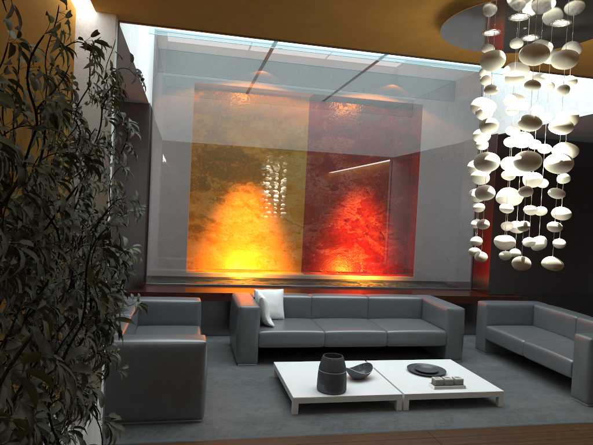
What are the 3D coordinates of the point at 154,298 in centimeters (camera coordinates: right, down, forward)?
(-160, 85, 576)

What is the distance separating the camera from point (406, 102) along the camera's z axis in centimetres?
781

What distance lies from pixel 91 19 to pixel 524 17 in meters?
2.73

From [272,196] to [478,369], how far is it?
11.6 ft

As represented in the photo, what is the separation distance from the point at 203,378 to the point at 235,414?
0.48m

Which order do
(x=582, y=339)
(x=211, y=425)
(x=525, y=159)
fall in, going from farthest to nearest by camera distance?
(x=582, y=339) > (x=211, y=425) > (x=525, y=159)

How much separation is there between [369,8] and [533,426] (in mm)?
3624

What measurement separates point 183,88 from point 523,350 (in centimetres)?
545

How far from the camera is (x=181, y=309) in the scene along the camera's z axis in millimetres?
5769

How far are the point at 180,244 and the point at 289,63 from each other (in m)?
3.01

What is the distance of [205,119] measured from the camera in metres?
7.19

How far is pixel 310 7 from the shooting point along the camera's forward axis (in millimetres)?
3163

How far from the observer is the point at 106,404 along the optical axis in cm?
396

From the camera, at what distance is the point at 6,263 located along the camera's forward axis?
1.43 metres

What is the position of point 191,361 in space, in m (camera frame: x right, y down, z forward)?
(-0.84, 1.11, 4.08)

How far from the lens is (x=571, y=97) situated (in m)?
6.19

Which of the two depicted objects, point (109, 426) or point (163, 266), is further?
point (163, 266)

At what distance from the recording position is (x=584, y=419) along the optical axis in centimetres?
460

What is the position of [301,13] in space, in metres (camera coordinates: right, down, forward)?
(0.03, -1.33, 3.26)

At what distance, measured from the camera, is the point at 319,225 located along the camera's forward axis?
7.59 m

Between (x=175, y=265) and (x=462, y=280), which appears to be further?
(x=462, y=280)

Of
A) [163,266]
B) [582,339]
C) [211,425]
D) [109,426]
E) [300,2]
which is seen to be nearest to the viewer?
[109,426]

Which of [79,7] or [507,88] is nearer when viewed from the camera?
[79,7]
